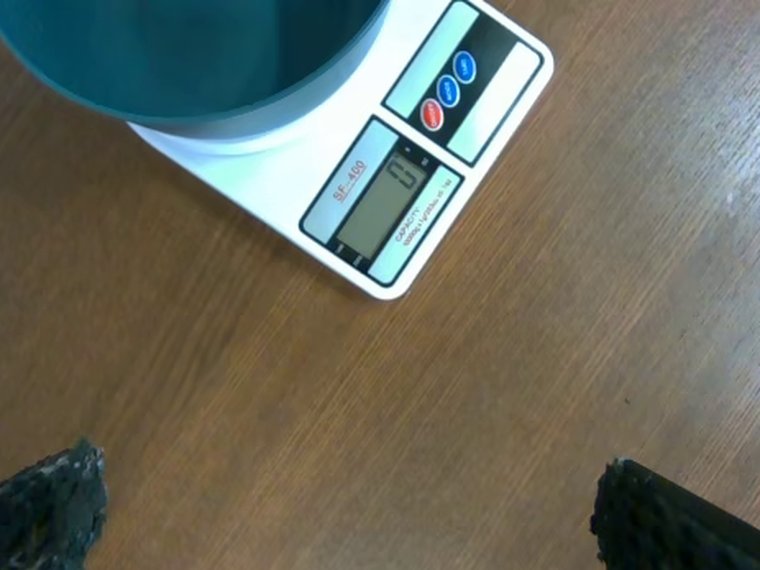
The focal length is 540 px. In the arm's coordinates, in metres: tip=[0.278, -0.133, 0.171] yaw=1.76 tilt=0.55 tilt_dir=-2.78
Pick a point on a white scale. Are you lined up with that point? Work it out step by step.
White scale: at (360, 179)
Where the gripper would land: (392, 391)
Gap right in the image ≈ -0.015 m
Gap up in the image ≈ 0.105 m
Image right, in the arm's axes = (cos(yaw), sin(yaw)) = (cos(1.76), sin(1.76)) = (-0.188, 0.982)
Image up, in the arm's axes = (-sin(yaw), cos(yaw)) = (-0.982, -0.188)
Move = gap right × image right + gap up × image up = -0.015 × (-0.188, 0.982) + 0.105 × (-0.982, -0.188) = (-0.100, -0.034) m
Target = tip + move = (0.278, -0.133) + (-0.100, -0.034) = (0.178, -0.167) m
Length of the move = √((-0.100)² + (-0.034)²) = 0.106 m
Lined up (within 0.02 m)? 0.106 ≥ 0.02, so no
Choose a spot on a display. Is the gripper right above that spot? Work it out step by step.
Display: at (399, 179)
Where the gripper would land: (392, 391)
Gap right in the image ≈ 0.004 m
Gap up in the image ≈ 0.105 m
Image right, in the arm's axes = (cos(yaw), sin(yaw)) = (cos(1.76), sin(1.76)) = (-0.188, 0.982)
Image up, in the arm's axes = (-sin(yaw), cos(yaw)) = (-0.982, -0.188)
Move = gap right × image right + gap up × image up = 0.004 × (-0.188, 0.982) + 0.105 × (-0.982, -0.188) = (-0.104, -0.016) m
Target = tip + move = (0.278, -0.133) + (-0.104, -0.016) = (0.174, -0.149) m
Length of the move = √((-0.104)² + (-0.016)²) = 0.105 m
Lined up (within 0.02 m)? 0.105 ≥ 0.02, so no
